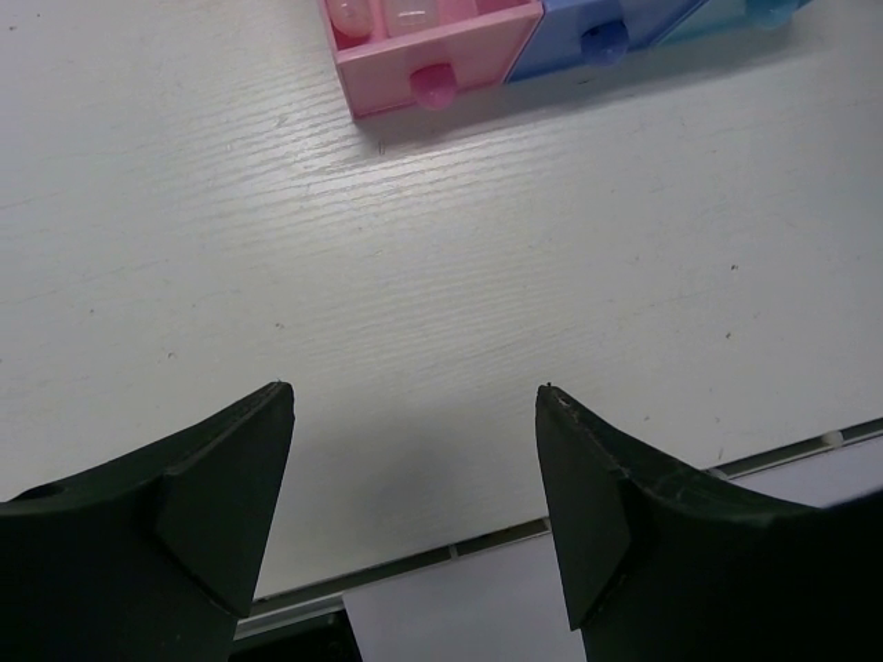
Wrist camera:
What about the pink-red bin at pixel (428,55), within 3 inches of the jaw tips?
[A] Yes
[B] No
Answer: B
